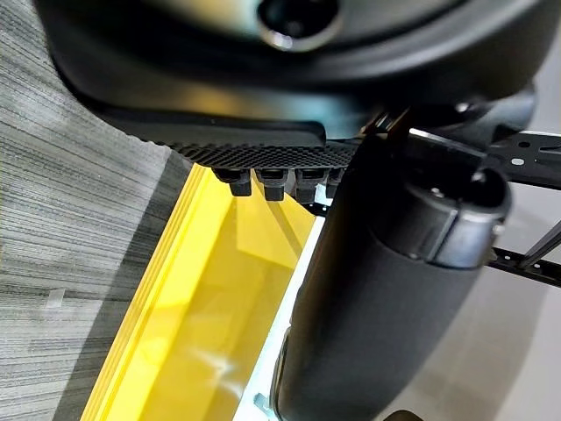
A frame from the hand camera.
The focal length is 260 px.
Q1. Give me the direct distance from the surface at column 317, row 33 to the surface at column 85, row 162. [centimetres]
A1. 63.9cm.

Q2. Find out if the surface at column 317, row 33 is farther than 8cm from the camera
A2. Nope.

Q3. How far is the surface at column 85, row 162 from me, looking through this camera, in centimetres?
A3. 51.8cm.

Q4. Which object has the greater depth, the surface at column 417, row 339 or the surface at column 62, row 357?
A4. The surface at column 62, row 357.

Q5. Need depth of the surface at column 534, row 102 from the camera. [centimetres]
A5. 4.9cm.

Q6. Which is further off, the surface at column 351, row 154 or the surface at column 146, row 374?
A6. The surface at column 146, row 374.

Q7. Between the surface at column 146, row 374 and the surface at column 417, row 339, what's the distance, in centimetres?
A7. 65.2cm.

